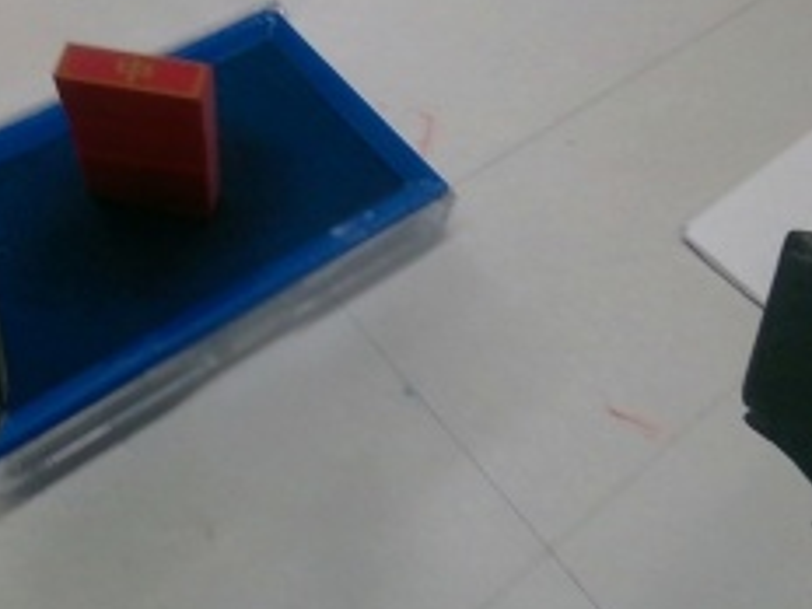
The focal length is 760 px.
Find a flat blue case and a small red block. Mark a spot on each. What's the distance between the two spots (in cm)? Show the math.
Flat blue case: pixel (159, 278), depth ≈ 18.7 cm
Small red block: pixel (141, 124), depth ≈ 16.9 cm
Difference in the image plane ≈ 3.3 cm
Depth difference = 18.7 − 16.9 = 1.8 cm
Total distance = √(difference in the image plane² + depth difference²) = √(3.3² + 1.8²) = 3.8 cm
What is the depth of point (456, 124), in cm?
23.6
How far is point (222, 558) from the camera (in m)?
0.170
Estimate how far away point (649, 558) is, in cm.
17.6
